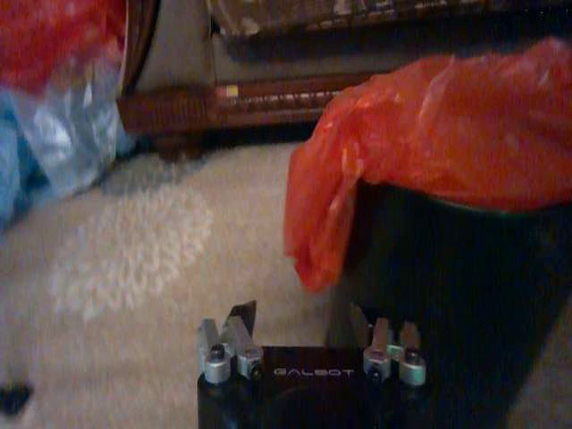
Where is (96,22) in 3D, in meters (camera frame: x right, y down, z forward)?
(-0.506, -0.382, 0.754)

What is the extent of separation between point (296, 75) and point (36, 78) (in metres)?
0.641

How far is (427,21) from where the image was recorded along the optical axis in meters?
0.669

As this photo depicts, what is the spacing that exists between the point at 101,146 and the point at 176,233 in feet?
1.141

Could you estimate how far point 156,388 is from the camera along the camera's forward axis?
1.305ft

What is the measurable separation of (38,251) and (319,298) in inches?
23.36

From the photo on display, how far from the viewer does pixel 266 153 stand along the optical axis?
847 mm

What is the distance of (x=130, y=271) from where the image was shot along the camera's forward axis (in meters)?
0.552

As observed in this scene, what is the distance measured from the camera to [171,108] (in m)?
0.758

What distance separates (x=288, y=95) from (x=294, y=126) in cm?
21.7

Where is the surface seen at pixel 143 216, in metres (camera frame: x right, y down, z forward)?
(-0.342, -0.001, 0.673)

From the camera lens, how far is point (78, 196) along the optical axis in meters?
0.754

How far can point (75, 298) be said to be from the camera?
1.683 ft

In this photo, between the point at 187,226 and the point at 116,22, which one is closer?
the point at 187,226

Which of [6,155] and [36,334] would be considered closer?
[36,334]

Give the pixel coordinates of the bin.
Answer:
(456,267)

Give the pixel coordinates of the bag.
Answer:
(429, 142)

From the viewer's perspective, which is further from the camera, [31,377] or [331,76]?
[331,76]

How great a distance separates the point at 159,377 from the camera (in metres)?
0.407
